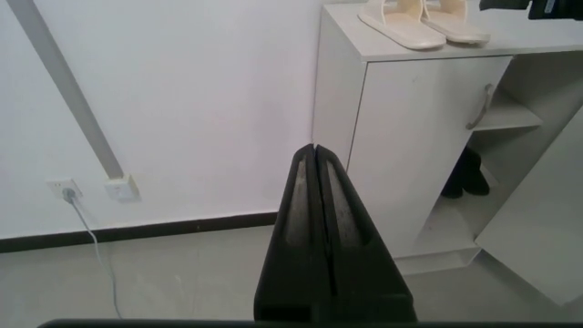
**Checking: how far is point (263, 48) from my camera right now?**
That's 0.541 meters.

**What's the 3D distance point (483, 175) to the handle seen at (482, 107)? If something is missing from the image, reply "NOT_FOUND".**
They're about 0.338 meters apart.

